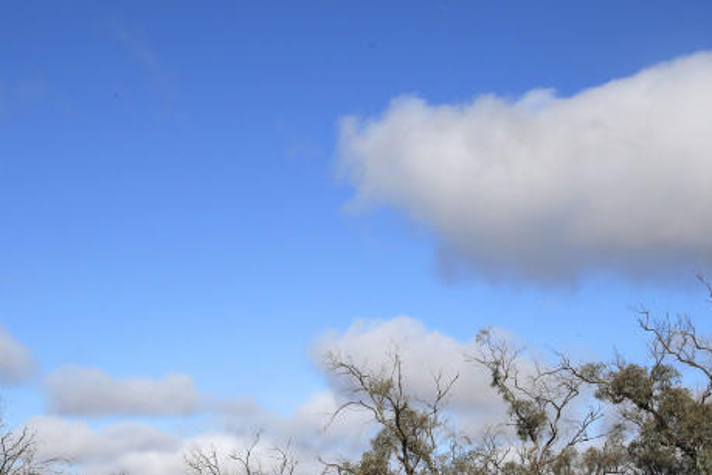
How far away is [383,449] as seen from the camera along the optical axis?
3209 cm

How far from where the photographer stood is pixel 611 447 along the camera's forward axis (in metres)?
33.3

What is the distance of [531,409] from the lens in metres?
33.4

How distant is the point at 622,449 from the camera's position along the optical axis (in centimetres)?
3325

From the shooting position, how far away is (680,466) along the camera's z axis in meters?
32.7

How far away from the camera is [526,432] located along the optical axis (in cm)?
3351
